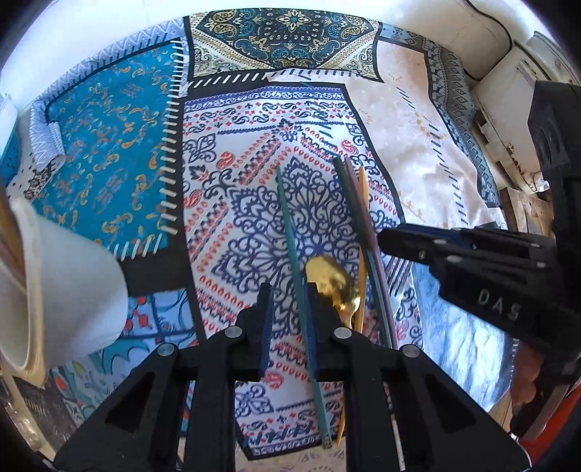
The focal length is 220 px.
Q1. how far the point at (275, 191) from the slim teal handle @ (291, 232)
Answer in centimeters. Leave out the unit.
A1. 3.5

Q2. how far the gold metal spoon bowl @ (332, 285) from the point at (177, 218)
Answer in centimeters. Leave out the unit.
A2. 12.0

Q3. how far the point at (384, 73) from the printed patchwork cloth @ (232, 182)
Answer in centimeters. Leave out the unit.
A3. 26.9

